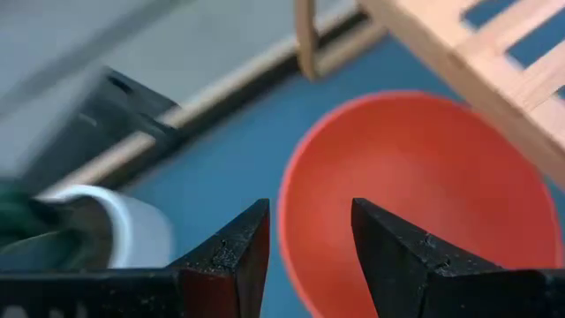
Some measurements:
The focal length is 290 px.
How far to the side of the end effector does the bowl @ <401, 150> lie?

Right: 3.0 in

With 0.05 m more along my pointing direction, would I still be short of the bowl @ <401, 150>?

Yep

